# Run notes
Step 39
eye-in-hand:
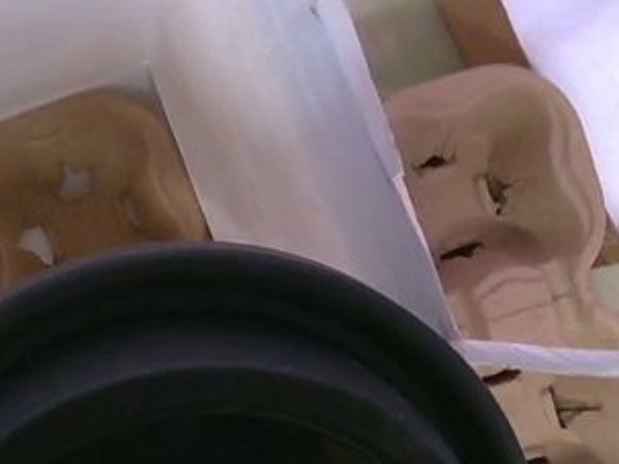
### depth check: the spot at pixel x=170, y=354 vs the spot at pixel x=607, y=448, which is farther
the spot at pixel x=607, y=448

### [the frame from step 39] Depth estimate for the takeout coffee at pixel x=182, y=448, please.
3.2 inches

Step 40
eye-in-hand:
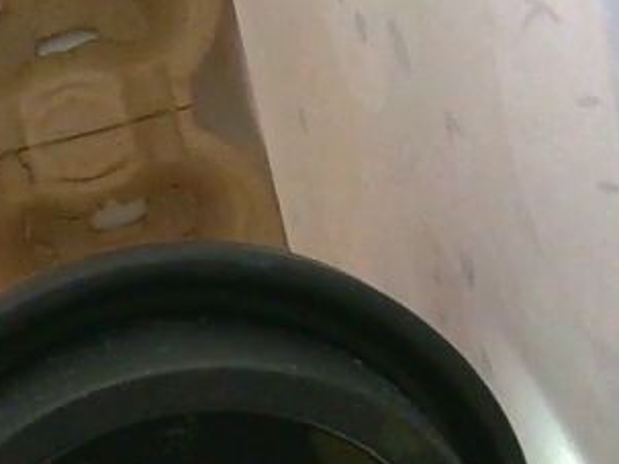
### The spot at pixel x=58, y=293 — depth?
3.4 inches

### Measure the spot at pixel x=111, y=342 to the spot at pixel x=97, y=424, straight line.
0.5 inches

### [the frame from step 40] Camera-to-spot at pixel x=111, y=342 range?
3.3 inches

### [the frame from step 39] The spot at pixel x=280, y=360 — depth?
3.2 inches

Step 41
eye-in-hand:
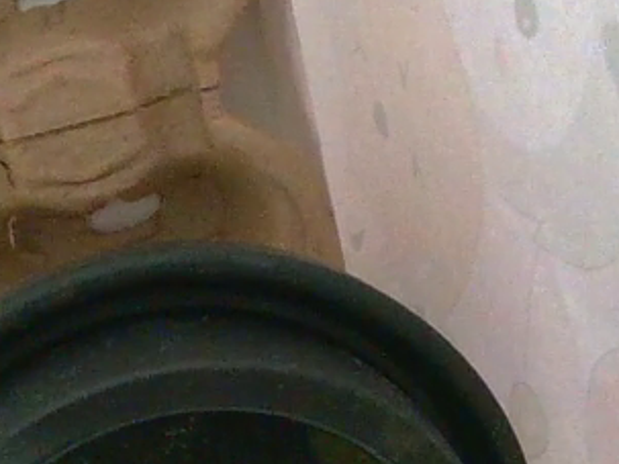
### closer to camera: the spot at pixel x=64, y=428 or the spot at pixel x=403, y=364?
the spot at pixel x=64, y=428

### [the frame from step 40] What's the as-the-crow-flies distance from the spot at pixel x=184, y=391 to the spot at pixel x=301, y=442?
0.6 inches

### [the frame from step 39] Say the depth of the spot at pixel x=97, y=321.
3.5 inches

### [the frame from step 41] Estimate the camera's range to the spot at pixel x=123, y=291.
3.4 inches

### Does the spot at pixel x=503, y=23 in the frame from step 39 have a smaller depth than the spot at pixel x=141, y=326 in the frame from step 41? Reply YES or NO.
NO

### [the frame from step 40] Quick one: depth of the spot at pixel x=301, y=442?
3.3 inches

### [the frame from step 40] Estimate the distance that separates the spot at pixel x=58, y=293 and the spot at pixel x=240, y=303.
0.8 inches

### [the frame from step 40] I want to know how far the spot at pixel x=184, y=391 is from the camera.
3.0 inches

